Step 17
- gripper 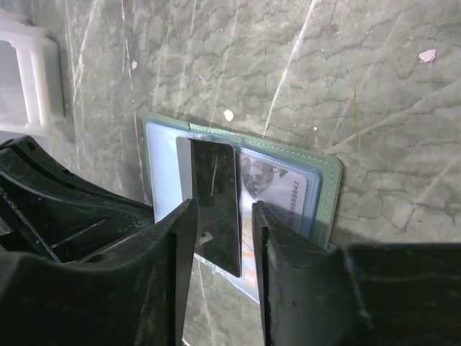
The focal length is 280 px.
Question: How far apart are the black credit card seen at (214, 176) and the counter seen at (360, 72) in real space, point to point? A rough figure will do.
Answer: about 4 inches

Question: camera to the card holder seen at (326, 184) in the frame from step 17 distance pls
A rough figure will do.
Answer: about 5 inches

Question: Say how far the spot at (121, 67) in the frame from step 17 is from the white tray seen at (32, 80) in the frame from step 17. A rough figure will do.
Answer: about 6 inches

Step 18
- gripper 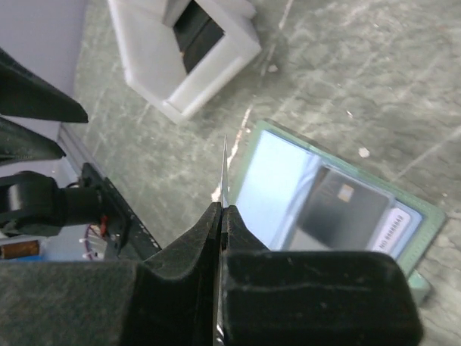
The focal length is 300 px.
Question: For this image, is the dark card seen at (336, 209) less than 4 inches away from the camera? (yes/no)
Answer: no

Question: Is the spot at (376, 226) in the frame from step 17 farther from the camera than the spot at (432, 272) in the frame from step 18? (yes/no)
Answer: no

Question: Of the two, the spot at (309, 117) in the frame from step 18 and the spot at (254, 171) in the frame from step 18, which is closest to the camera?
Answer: the spot at (309, 117) in the frame from step 18

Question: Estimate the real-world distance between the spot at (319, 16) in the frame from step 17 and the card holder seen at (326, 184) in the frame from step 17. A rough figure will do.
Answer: about 3 inches

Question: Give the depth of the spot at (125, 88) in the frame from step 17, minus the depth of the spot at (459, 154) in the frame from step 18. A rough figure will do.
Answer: 3 inches

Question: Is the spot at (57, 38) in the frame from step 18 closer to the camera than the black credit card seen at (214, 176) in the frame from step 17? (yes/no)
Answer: no

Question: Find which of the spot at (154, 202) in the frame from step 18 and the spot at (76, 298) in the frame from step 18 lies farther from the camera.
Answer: the spot at (154, 202) in the frame from step 18

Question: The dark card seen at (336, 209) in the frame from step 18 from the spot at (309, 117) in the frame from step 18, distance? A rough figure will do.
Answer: about 3 inches

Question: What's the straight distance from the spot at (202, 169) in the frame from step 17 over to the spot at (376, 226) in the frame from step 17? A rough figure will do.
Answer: about 4 inches

